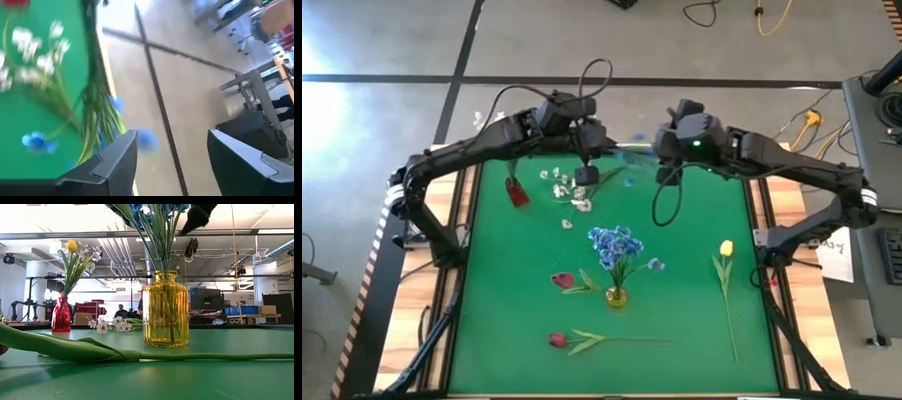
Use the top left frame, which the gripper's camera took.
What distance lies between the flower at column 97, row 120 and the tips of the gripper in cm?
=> 35.8 centimeters
